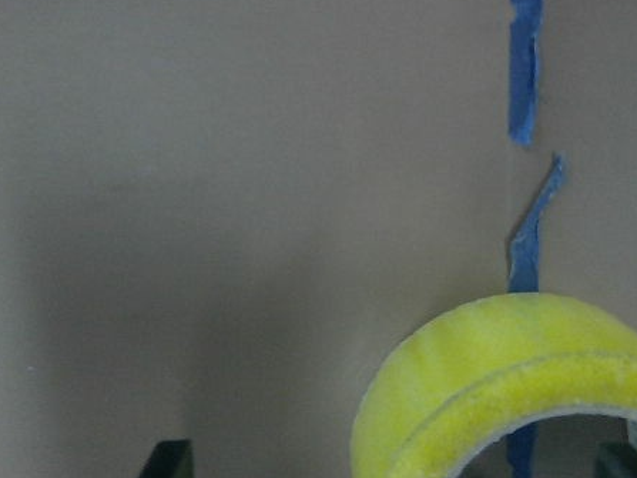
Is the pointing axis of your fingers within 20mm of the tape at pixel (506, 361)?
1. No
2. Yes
1.
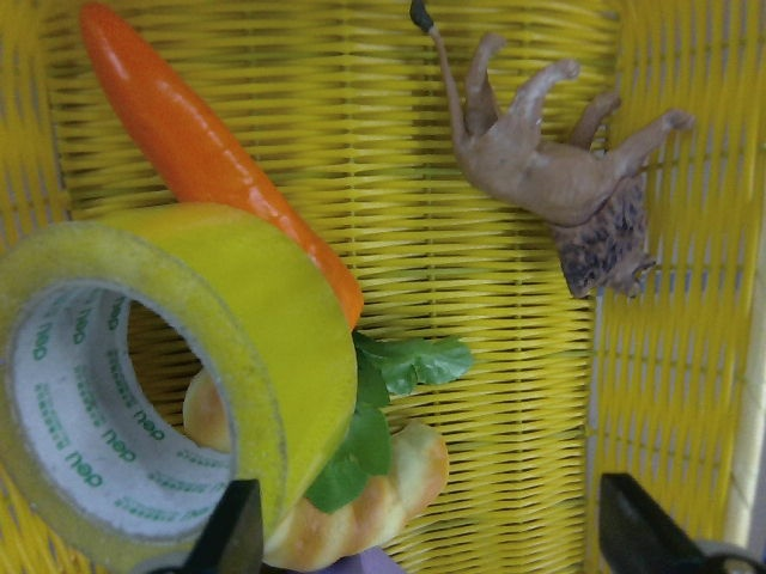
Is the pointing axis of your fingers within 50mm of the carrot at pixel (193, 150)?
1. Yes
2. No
2.
